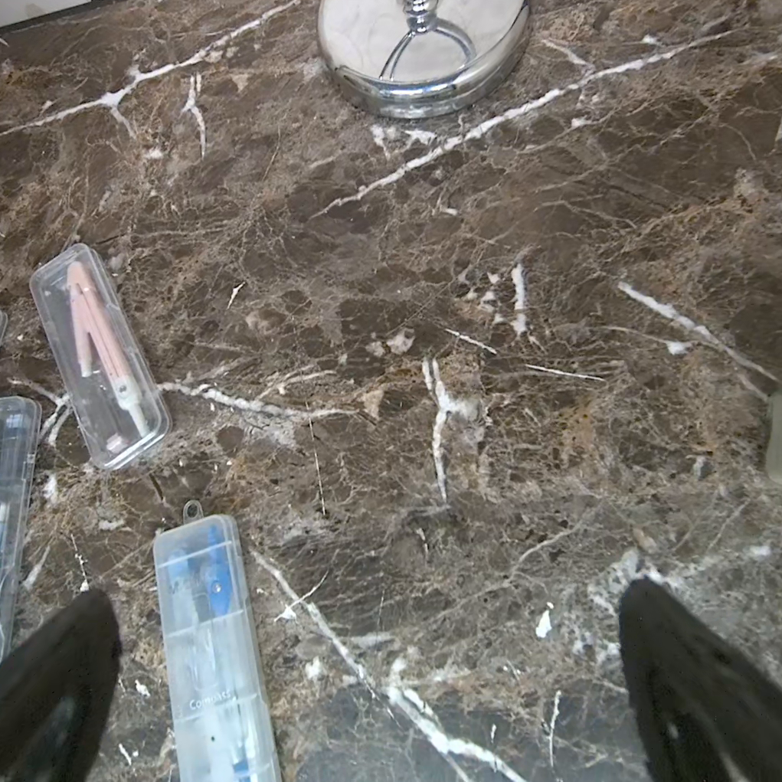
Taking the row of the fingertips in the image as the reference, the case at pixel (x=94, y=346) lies above it.
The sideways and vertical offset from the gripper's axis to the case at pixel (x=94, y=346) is 6.7 inches to the left and 2.7 inches down.
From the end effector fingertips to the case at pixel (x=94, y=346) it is 11.1 inches.
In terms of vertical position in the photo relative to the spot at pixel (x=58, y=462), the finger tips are further down.
